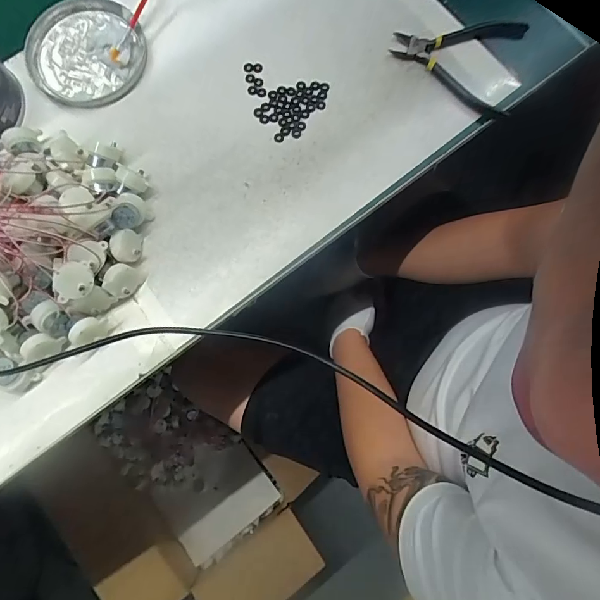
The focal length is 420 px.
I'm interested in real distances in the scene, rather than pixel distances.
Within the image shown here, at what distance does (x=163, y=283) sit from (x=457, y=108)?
0.366 meters

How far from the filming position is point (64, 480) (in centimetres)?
90.8

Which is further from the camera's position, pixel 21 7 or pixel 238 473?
pixel 238 473

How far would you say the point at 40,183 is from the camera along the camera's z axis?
0.410 meters

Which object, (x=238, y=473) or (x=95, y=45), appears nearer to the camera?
(x=95, y=45)

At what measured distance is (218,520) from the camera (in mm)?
972

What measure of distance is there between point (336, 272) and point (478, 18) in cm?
36.1

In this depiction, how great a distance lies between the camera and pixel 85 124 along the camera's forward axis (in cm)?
45.3

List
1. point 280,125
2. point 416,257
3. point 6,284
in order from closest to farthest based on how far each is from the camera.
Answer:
1. point 6,284
2. point 280,125
3. point 416,257

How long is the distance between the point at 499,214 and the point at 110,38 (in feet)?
1.589

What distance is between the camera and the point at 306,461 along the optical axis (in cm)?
60.4

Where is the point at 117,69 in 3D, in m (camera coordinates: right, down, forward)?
(-0.196, -0.248, 0.453)

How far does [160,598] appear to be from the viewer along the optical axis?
33.62 inches

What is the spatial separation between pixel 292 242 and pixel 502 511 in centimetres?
29.6

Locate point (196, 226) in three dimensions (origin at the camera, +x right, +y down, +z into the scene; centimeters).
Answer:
(-10.6, -7.5, 43.3)

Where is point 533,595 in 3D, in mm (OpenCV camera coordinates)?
(111, 141, 200)

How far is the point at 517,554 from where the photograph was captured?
0.223 meters

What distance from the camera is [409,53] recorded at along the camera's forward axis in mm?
482

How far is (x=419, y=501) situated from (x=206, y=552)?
0.811 metres

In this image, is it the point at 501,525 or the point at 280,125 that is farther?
the point at 280,125

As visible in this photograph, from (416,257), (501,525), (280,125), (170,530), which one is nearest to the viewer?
(501,525)

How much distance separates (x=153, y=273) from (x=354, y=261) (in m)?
0.315

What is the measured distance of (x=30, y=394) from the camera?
40.4 centimetres
